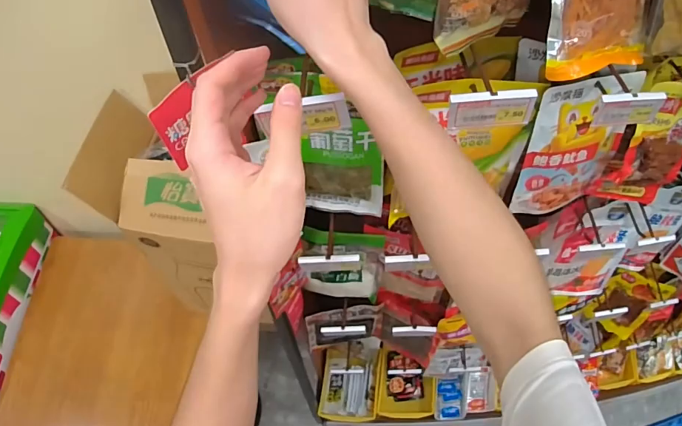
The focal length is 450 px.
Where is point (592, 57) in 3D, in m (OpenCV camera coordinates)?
(0.264, -0.144, 0.392)

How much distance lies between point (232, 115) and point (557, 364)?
30.2 cm

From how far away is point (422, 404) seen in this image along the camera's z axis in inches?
50.58

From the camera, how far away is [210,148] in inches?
10.22

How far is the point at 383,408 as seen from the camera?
129.3cm

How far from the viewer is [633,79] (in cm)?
42.7

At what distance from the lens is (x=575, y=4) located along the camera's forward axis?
0.351 metres

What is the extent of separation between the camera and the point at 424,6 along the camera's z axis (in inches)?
15.30

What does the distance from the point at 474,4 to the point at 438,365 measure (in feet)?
3.408

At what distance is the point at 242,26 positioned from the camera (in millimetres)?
471

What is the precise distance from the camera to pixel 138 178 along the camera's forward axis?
2.121 ft

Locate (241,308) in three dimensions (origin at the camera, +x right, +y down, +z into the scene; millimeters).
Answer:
(-63, 63, 286)

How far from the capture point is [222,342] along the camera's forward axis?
30.1 centimetres

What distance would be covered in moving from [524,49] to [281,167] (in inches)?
14.59

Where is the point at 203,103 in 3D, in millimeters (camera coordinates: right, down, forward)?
(-84, -67, 263)
